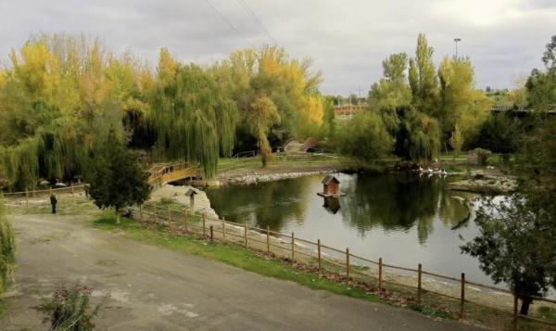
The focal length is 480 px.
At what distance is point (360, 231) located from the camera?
1161 inches

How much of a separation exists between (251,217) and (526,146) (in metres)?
24.1

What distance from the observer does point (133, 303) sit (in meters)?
14.4

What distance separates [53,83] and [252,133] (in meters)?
24.4

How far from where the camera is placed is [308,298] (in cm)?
1470

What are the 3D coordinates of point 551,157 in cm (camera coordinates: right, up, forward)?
(595, 18, 1033)

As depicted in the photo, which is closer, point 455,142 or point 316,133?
point 455,142

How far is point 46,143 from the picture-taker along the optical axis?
36531 mm

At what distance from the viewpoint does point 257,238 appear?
2433cm

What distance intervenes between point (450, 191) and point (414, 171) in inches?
490

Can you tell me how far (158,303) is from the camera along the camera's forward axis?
14375mm

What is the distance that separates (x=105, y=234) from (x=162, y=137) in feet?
61.7

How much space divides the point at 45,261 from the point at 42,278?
6.87ft

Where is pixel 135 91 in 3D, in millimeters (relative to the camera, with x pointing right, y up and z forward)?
(-15023, 7830, 50219)

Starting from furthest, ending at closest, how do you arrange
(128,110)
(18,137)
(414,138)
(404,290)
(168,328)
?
(414,138), (128,110), (18,137), (404,290), (168,328)

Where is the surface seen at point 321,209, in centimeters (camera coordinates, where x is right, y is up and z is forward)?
(335, -339, 3697)

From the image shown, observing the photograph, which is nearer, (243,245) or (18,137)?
(243,245)

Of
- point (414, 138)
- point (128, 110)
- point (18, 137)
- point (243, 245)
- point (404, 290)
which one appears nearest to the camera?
point (404, 290)

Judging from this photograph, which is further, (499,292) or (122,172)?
(122,172)

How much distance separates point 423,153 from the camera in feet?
186

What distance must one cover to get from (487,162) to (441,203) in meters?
22.3

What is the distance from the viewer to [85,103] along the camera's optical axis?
43.1 metres

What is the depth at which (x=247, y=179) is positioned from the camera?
5103 centimetres
